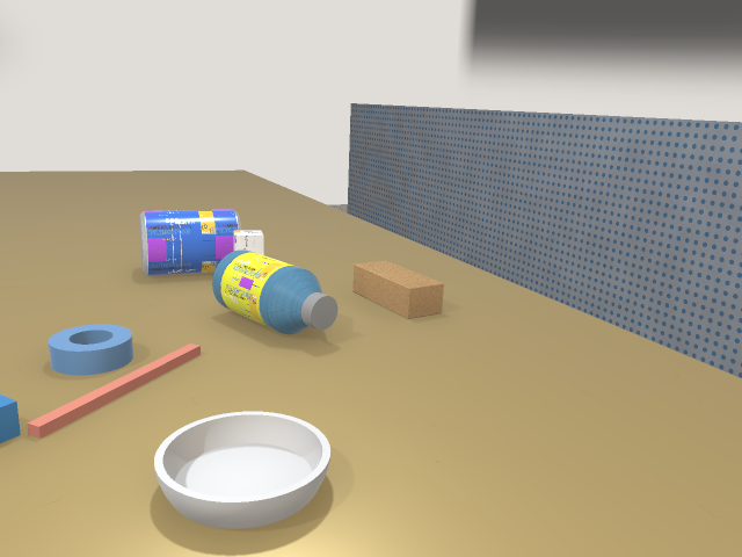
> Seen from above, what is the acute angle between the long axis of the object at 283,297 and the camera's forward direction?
45°
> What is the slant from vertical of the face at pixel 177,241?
13°
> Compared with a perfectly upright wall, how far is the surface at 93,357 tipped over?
0°
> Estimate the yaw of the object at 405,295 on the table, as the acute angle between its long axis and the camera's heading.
33°
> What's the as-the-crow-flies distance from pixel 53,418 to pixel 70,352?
3.4 inches
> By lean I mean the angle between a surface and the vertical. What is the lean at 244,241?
1°
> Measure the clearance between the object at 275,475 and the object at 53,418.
3.5 inches
